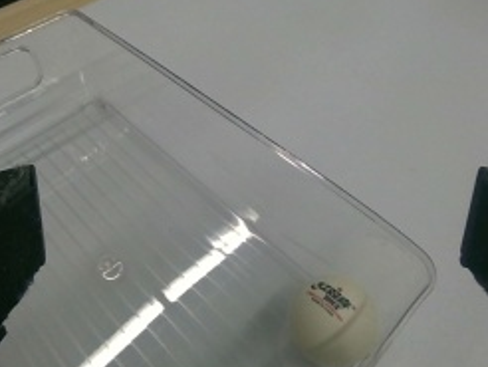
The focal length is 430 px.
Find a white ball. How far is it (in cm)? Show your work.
Location: (332, 308)
Opposite edges: (333, 276), (333, 366)
Size in pixels = 366 - 276 = 90 px
Actual size ≈ 3.7 cm
Distance from the camera = focal length · actual size / size in pixels = 430 · 3.7 / 90 = 17.7 cm
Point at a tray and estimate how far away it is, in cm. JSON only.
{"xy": [197, 225], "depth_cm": 26.7}
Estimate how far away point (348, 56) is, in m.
0.373
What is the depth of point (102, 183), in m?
0.289
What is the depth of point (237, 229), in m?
0.264
